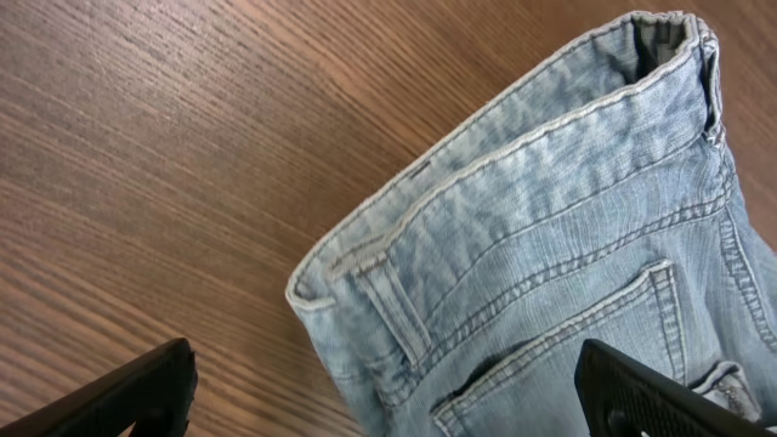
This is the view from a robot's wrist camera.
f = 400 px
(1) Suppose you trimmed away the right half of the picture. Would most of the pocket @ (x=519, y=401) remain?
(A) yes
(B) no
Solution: (B) no
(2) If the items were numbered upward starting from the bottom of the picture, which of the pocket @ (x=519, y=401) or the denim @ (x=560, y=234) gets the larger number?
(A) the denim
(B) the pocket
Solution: (A) the denim
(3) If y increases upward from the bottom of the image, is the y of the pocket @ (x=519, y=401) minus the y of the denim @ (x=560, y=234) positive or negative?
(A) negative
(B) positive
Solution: (A) negative
